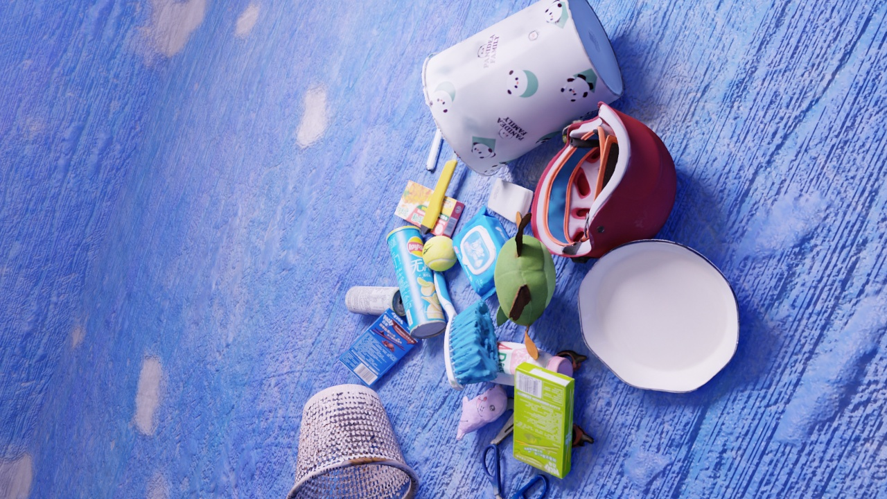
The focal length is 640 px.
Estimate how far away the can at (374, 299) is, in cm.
127.0
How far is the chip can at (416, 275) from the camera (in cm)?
119.8
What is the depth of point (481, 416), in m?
1.01
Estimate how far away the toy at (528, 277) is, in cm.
94.0
